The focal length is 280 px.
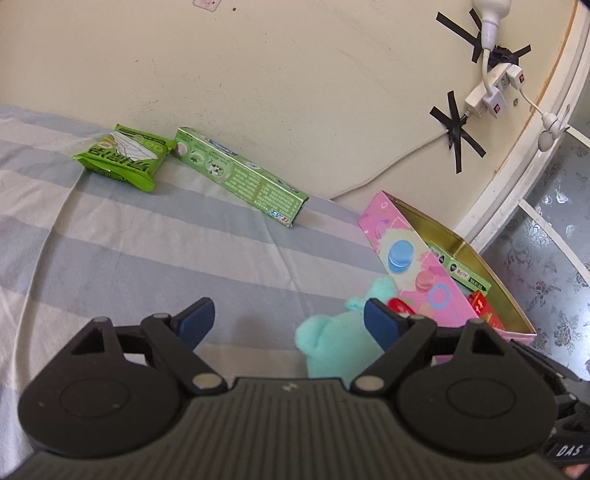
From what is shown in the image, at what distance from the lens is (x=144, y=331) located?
0.08 meters

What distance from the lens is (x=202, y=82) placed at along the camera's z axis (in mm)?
318

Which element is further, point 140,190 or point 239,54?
point 239,54

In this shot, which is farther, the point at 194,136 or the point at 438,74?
the point at 438,74

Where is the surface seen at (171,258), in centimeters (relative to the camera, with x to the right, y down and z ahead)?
(-8.9, 1.6, 19.9)

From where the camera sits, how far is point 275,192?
0.32m

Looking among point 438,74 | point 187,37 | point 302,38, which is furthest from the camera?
point 438,74

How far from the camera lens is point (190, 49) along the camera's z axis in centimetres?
28.3

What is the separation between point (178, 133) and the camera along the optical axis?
329 mm

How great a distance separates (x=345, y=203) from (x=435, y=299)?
0.28 metres

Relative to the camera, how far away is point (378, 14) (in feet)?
0.96

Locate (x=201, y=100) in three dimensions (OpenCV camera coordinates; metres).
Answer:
(-0.119, -0.190, 0.335)

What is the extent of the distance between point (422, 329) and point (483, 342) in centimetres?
2.5

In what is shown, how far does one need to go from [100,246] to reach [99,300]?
0.05 meters

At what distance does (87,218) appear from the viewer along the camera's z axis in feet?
0.59

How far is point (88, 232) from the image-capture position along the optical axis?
0.17 metres

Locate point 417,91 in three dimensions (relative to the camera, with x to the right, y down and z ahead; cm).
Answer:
(22.5, -25.2, 39.0)

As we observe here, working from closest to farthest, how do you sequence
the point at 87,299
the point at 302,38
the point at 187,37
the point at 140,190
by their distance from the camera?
1. the point at 87,299
2. the point at 140,190
3. the point at 187,37
4. the point at 302,38

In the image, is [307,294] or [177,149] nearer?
[307,294]

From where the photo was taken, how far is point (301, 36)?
303mm

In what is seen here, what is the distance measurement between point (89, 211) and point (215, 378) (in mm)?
199

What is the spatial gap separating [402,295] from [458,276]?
133 millimetres

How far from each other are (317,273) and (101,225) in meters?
0.21
